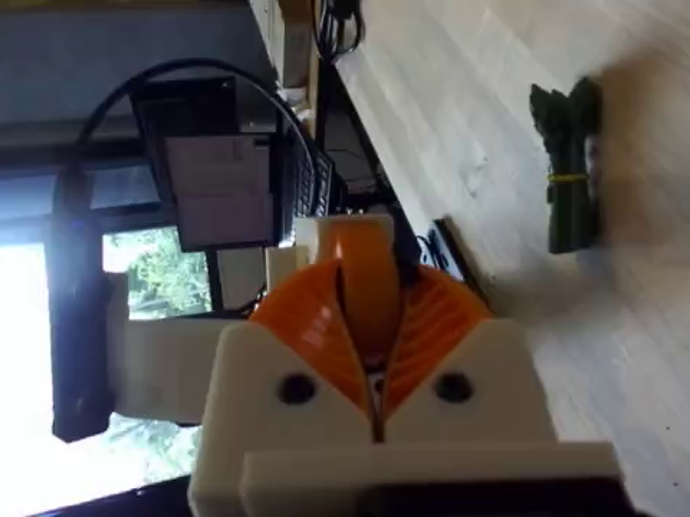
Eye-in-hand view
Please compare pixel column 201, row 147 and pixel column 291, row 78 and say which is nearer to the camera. Going with pixel column 201, row 147.
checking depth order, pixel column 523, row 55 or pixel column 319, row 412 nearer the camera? Pixel column 319, row 412 is closer.
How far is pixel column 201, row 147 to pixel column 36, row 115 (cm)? I get 192.6 cm.
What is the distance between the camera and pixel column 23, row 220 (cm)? 284.5 cm, roughly.
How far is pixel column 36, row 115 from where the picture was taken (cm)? It's 261.1 cm away.
